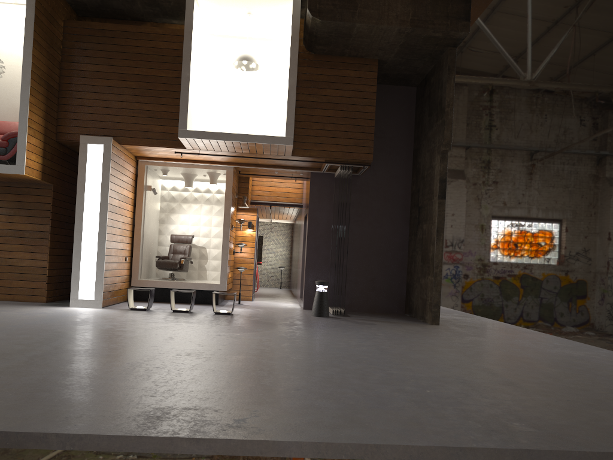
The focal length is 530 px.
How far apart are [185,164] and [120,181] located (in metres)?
1.61

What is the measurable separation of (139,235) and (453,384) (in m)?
8.34

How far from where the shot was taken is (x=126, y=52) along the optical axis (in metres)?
10.1

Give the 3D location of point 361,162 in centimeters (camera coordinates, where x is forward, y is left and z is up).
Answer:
(1051, -109, 186)

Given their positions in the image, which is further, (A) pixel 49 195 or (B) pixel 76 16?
(B) pixel 76 16

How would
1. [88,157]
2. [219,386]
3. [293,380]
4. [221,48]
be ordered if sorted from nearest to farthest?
[219,386] < [293,380] < [88,157] < [221,48]

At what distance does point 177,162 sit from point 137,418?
28.6 ft

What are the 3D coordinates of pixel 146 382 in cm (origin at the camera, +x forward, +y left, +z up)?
(415, 125, -99)

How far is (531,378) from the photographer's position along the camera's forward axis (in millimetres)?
5158

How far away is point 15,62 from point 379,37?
6798 mm

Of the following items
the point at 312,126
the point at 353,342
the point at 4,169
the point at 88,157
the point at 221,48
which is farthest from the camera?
the point at 221,48

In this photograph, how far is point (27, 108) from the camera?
882cm

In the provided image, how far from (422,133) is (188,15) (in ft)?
16.8

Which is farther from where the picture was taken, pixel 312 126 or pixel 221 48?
pixel 221 48

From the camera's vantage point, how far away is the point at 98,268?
9519 mm

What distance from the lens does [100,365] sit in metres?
4.71

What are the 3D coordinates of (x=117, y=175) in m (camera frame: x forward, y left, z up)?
(9.98, 3.57, 1.52)

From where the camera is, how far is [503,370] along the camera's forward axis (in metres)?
5.53

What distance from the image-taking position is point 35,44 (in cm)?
892

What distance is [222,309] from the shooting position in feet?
34.8

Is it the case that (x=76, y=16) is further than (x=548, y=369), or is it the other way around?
(x=76, y=16)

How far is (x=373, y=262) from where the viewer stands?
11743 mm

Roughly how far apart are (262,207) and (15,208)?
6564mm
